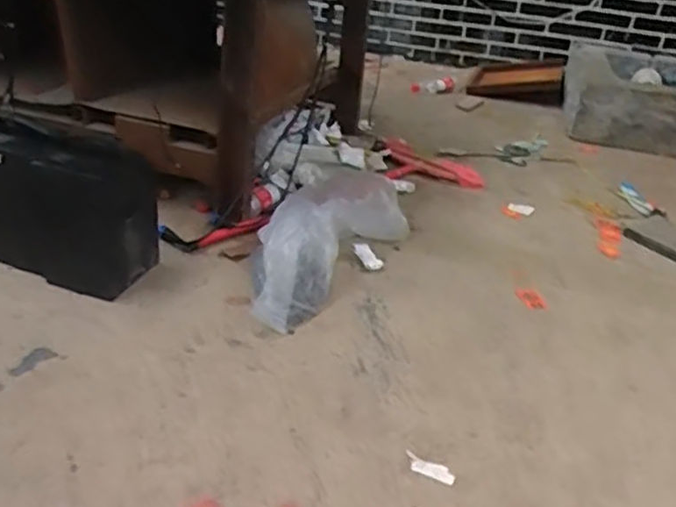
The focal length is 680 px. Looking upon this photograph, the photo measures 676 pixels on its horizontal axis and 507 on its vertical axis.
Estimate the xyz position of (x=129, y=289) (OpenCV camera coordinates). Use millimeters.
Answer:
(-409, 71, 1319)

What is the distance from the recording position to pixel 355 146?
6.590 ft

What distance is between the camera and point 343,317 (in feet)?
4.400

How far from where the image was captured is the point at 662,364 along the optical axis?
1306mm

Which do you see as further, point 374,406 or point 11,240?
point 11,240

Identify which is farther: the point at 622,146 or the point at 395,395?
the point at 622,146

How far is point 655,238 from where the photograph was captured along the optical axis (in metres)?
1.748

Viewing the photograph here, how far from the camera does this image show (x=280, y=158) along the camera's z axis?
1.688 meters

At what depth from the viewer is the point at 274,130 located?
6.021ft

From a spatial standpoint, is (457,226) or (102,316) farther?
(457,226)

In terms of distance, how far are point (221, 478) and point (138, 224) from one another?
0.553m

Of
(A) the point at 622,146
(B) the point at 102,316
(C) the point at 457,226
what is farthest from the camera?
(A) the point at 622,146

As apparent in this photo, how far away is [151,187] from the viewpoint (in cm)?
128.5

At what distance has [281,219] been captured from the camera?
1.381 meters

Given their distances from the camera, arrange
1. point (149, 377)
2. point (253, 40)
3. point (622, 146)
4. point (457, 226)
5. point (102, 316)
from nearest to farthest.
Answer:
point (149, 377)
point (102, 316)
point (253, 40)
point (457, 226)
point (622, 146)

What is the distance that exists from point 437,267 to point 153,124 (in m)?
0.709

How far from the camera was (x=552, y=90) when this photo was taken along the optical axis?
2.761 m

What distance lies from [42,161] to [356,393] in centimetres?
68.4

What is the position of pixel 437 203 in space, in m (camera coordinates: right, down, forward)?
(0.269, -0.136, 1.828)

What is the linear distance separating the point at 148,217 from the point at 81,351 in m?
0.296

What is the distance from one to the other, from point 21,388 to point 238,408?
34.5cm

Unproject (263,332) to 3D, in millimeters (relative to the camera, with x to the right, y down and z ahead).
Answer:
(-140, 148, 1266)

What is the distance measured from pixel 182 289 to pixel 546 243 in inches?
36.16
